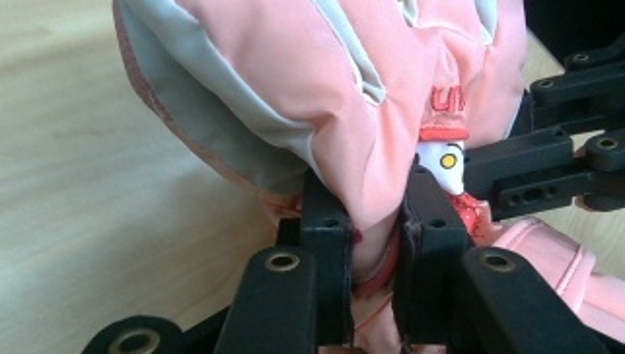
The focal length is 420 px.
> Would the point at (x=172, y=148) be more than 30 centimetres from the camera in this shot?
no
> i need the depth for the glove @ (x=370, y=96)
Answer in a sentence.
The depth of the glove @ (x=370, y=96) is 8.6 centimetres.
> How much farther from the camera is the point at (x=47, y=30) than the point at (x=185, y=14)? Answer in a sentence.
The range offset of the point at (x=47, y=30) beyond the point at (x=185, y=14) is 14.3 centimetres.
